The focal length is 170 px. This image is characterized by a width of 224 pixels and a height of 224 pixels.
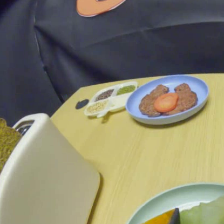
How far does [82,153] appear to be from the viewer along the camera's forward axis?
1.295 ft

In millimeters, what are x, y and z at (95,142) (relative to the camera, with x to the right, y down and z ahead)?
(-42, 78, 410)

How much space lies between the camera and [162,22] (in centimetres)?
57.6

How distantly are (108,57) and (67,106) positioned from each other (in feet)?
0.954

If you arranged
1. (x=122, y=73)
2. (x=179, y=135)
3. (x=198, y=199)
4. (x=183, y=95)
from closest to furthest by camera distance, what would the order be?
1. (x=198, y=199)
2. (x=179, y=135)
3. (x=183, y=95)
4. (x=122, y=73)

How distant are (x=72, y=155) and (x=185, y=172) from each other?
176 millimetres

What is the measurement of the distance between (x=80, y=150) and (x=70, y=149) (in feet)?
0.559

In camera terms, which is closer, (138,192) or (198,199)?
(198,199)

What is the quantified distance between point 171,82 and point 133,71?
0.299 metres

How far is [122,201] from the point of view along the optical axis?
0.241 meters

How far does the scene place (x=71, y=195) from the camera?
0.722ft

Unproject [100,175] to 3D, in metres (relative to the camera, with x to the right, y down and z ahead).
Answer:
(-0.031, 0.129, 0.309)

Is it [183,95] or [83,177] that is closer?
[83,177]

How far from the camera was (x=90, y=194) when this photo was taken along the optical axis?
24.9 centimetres

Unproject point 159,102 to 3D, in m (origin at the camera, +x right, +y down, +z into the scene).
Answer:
(0.110, -0.024, 0.398)

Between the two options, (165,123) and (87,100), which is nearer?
(165,123)

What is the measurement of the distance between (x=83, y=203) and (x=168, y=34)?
2.129 feet

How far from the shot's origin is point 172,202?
18.7 cm

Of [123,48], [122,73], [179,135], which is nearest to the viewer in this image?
[179,135]

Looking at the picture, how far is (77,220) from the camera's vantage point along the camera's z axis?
208 mm

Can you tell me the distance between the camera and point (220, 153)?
0.233 m

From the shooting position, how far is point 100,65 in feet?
2.625

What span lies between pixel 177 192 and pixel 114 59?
0.685 m
